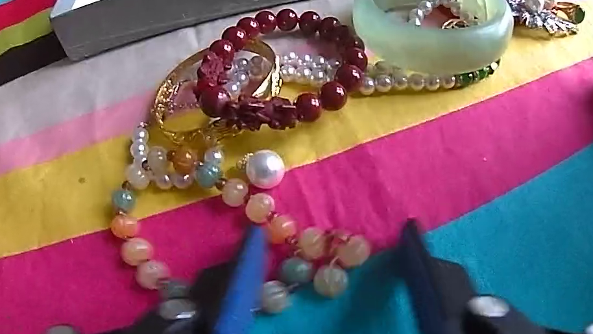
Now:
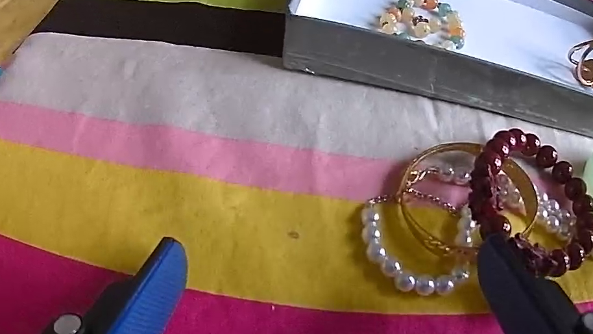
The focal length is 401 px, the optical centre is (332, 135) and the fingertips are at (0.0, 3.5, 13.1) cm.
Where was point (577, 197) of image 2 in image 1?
[344, 42]
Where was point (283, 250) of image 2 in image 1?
[76, 195]
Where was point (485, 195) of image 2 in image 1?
[200, 80]
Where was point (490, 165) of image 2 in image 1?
[215, 52]
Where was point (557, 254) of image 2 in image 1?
[302, 99]
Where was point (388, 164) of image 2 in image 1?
[152, 93]
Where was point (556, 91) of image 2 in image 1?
out of view
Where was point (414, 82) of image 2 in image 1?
[169, 19]
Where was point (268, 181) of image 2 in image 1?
[63, 149]
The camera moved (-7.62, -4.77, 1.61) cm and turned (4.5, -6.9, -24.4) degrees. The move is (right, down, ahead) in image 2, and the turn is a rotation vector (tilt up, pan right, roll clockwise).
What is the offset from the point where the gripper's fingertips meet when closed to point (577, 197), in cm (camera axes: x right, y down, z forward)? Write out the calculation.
In image 1: (344, 42)
Lens distortion: too large to triangulate
Depth by eye ≈ 16.3 cm
Right of the camera ≈ 11.6 cm
Down from the camera ≈ 2.9 cm
From the fingertips = (right, down, depth) − fingertips = (11.6, 2.9, 16.3) − (0.0, 3.5, 13.1) = (11.6, -0.6, 3.2) cm
Between the fingers? no
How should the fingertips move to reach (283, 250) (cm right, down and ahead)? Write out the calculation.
In image 1: (76, 195)
Lens distortion: too large to triangulate
Depth by eye ≈ 13.8 cm
Right of the camera = (x − centre x) × depth ÷ focal length = (283 − 332) × 13.8 ÷ 401 = -1.7 cm
Down from the camera = (y − centre y) × depth ÷ focal length = (250 − 135) × 13.8 ÷ 401 = 4.0 cm
From the fingertips = (right, down, depth) − fingertips = (-1.7, 4.0, 13.8) − (0.0, 3.5, 13.1) = (-1.7, 0.5, 0.7) cm
Between the fingers? maybe
